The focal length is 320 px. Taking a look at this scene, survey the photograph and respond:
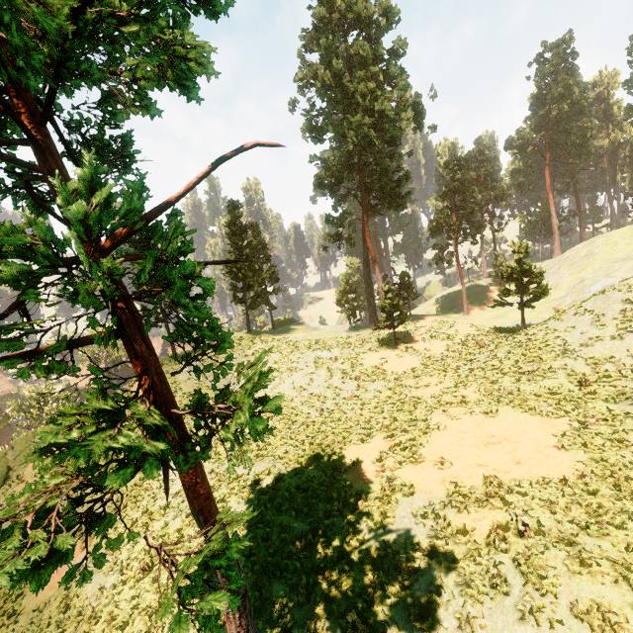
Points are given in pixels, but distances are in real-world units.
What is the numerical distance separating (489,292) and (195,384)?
49584mm

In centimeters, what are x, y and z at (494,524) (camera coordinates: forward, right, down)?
(970, 544, 638)

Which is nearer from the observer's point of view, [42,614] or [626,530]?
[626,530]

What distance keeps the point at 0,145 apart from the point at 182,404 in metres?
28.1

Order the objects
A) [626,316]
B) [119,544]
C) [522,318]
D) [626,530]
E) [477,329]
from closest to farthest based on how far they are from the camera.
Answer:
[119,544] < [626,530] < [626,316] < [522,318] < [477,329]

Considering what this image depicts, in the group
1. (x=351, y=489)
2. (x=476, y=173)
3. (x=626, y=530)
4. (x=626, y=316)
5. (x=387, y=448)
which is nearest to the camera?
(x=626, y=530)

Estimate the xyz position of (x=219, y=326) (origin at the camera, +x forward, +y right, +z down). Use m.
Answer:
(5.31, -1.63, 0.17)

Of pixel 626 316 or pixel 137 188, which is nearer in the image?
pixel 137 188

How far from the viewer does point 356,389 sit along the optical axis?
25.7 metres

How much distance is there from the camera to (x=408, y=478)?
13.2 m

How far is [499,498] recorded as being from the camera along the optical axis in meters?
10.7

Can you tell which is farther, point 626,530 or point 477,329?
point 477,329

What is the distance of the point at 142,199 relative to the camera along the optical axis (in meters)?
2.73

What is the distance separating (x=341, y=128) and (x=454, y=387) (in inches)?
1235

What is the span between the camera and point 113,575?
14.1m

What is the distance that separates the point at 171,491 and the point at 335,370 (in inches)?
633

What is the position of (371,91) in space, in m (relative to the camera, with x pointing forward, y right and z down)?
(31.33, 5.43, -22.27)

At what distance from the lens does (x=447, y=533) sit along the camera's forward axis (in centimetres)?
1001

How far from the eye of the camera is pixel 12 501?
3.00 metres

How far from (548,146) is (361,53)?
45.1 m

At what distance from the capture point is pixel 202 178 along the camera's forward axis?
551 centimetres

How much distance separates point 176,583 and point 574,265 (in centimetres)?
5959

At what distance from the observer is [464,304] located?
164 ft
